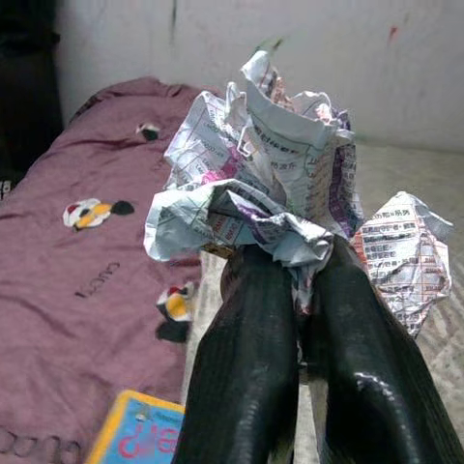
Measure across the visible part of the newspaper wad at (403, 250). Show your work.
Actual span ≈ 3.0 cm
Edges: (372, 217), (447, 296)
Apparent span = √((447 − 372)² + (296 − 217)²) = 109 px
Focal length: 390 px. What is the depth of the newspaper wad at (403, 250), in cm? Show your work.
Depth = focal length × actual span / apparent span = 390 × 3.0 / 109 = 10.7 cm
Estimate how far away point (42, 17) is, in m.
1.043
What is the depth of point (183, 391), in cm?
50.1
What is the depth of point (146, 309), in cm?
58.4
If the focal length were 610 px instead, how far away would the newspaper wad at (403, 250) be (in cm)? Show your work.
Depth = focal length × actual span / apparent span = 610 × 3.0 / 109 = 16.8 cm
